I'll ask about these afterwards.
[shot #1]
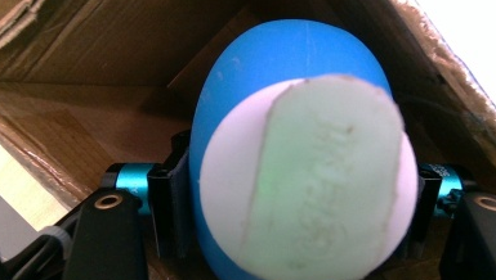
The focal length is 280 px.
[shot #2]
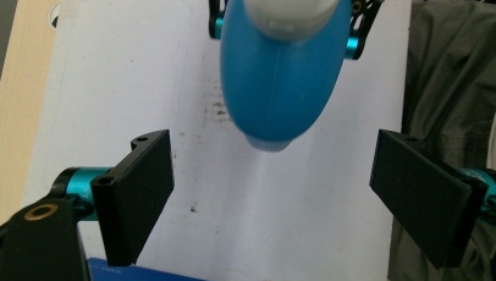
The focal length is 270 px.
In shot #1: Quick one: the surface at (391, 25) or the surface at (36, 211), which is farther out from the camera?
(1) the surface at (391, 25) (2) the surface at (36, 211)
2
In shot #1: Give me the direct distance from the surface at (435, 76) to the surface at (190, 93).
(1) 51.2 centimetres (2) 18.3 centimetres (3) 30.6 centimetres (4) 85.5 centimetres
2
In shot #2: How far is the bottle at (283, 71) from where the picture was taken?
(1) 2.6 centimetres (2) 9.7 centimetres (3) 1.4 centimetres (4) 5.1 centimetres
2
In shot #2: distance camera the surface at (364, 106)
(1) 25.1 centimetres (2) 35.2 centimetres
2
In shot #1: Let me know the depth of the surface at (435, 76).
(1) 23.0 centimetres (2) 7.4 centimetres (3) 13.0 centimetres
2
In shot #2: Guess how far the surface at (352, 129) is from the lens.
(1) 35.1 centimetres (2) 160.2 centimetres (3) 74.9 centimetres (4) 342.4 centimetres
1
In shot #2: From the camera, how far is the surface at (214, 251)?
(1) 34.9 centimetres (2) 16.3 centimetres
1
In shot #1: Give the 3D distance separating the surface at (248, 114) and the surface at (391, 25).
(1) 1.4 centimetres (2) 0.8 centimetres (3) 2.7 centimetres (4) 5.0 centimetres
4
